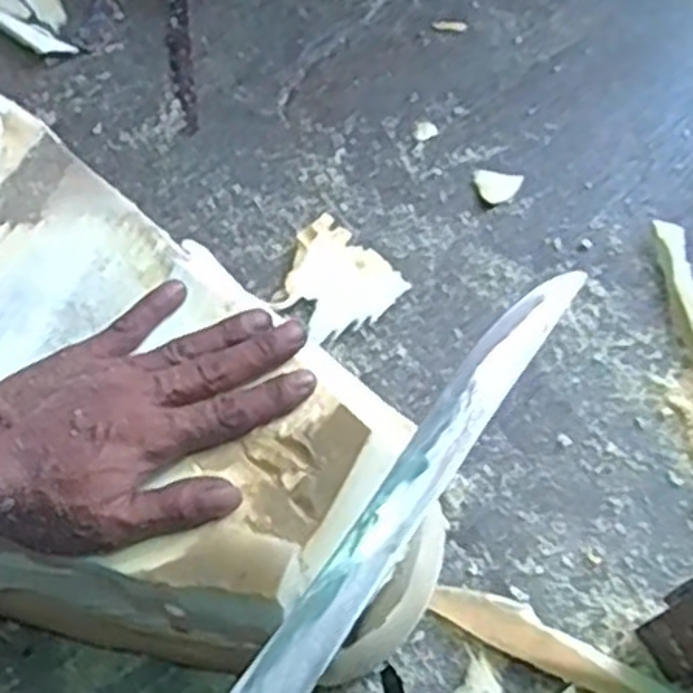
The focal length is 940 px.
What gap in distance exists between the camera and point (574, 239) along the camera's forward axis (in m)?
0.69

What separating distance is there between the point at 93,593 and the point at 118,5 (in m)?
0.48

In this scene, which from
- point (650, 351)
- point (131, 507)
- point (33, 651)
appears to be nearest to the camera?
point (131, 507)

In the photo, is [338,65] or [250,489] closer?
[250,489]

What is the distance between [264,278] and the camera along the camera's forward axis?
26.03 inches

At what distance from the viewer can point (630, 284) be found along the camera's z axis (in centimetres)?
68.1

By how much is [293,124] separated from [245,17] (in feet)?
0.36

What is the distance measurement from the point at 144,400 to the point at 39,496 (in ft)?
0.22

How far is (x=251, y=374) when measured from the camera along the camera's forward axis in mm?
479

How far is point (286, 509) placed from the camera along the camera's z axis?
1.477 ft

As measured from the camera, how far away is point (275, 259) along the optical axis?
66.8 centimetres

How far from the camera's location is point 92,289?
51.8cm

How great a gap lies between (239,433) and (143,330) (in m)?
0.08

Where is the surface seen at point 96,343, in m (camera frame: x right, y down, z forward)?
(-0.129, -0.001, 0.485)

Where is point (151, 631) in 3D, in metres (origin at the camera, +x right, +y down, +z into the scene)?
(-0.106, 0.155, 0.497)

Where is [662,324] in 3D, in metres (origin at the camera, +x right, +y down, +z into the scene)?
(0.224, -0.015, 0.667)

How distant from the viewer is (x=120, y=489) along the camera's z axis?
433mm

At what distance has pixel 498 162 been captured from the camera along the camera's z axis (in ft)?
2.36

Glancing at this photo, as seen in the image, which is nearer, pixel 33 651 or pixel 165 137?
pixel 33 651

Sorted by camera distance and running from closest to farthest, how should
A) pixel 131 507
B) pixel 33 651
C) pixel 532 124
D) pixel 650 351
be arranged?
1. pixel 131 507
2. pixel 33 651
3. pixel 650 351
4. pixel 532 124

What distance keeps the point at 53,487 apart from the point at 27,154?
222 mm

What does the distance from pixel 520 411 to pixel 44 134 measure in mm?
347

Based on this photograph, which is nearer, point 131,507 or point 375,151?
point 131,507
